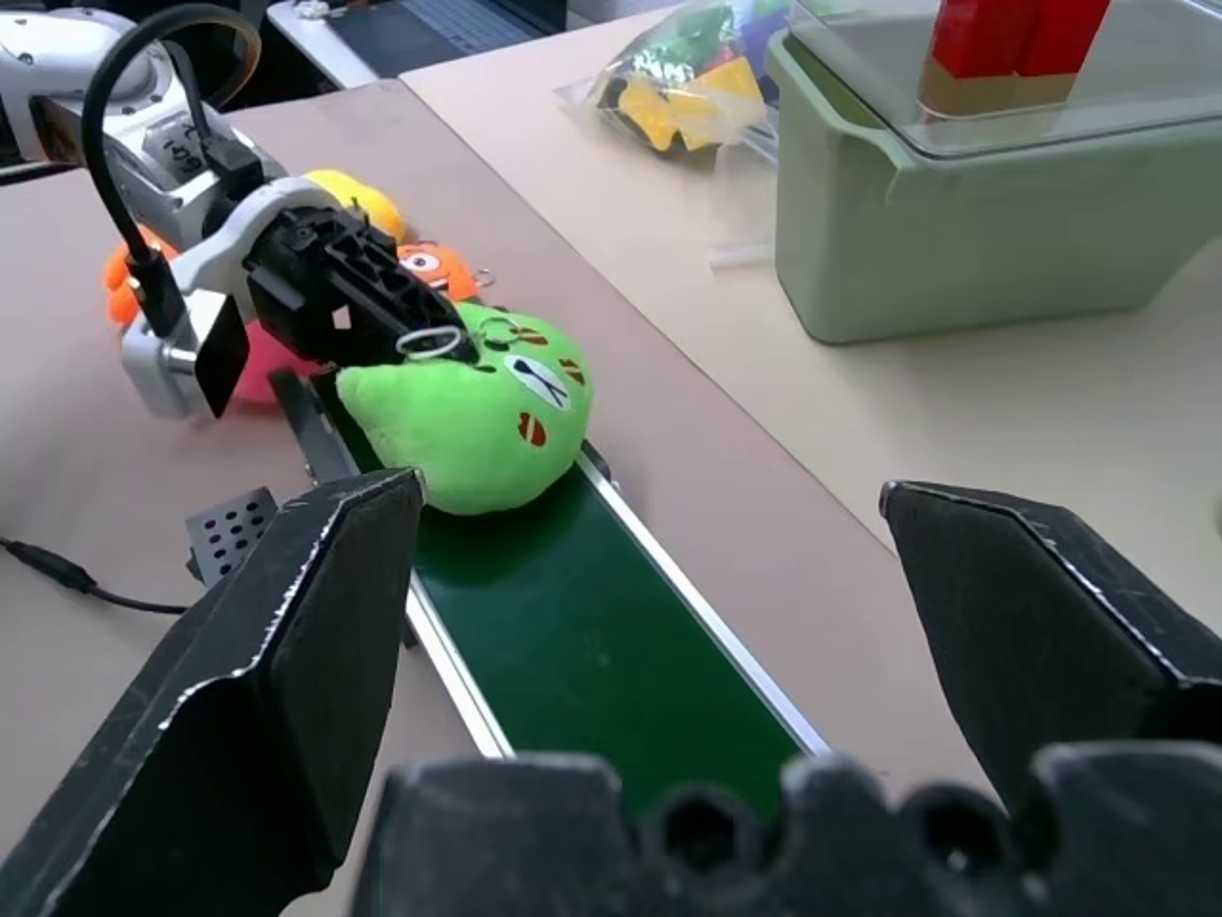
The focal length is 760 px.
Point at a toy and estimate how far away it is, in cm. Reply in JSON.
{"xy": [478, 411], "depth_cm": 28.8}
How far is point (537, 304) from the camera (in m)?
0.49
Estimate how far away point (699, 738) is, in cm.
24.7
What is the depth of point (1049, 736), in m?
0.07
